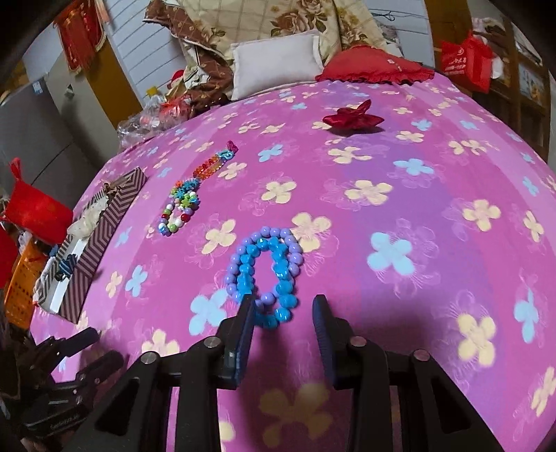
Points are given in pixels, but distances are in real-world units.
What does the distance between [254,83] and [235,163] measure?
0.705 meters

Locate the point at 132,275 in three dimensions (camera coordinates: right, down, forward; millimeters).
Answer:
(-174, 34, 207)

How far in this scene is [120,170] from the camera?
0.575 m

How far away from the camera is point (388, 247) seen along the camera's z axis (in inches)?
5.69

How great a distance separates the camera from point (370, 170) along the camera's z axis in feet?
0.656

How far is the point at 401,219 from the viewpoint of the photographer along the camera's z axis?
15.5cm

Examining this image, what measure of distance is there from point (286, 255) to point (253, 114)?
1.372ft

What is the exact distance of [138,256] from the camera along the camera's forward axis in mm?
224

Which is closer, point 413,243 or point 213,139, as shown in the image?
point 413,243

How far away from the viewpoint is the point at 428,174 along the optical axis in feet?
0.577

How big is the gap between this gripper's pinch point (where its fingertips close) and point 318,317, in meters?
0.032

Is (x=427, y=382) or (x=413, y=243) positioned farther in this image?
(x=413, y=243)

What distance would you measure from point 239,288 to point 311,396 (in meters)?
0.089

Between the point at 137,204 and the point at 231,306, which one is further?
the point at 137,204

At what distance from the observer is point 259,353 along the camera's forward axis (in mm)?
125

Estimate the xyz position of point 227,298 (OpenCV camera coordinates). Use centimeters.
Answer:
(-4.0, 3.9, 15.7)

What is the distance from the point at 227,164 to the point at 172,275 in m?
0.183

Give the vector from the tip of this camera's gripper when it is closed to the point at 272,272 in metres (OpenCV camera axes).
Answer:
(-0.007, -0.017, 0.030)

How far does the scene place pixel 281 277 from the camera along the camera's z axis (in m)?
0.146

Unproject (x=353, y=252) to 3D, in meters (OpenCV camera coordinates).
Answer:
(0.054, 0.004, 0.151)

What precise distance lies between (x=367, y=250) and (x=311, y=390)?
103mm

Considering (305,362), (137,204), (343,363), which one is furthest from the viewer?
(137,204)

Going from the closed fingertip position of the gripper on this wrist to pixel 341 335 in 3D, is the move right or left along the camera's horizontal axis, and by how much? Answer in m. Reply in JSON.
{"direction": "right", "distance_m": 0.025}

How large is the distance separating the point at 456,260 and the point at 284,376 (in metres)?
0.145

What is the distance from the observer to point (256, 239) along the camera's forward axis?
17.7cm

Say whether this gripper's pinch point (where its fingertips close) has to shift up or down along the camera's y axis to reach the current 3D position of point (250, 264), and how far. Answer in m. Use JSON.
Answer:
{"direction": "up", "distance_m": 0.023}

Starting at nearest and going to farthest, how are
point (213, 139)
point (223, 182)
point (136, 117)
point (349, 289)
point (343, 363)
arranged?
point (343, 363) < point (349, 289) < point (223, 182) < point (213, 139) < point (136, 117)
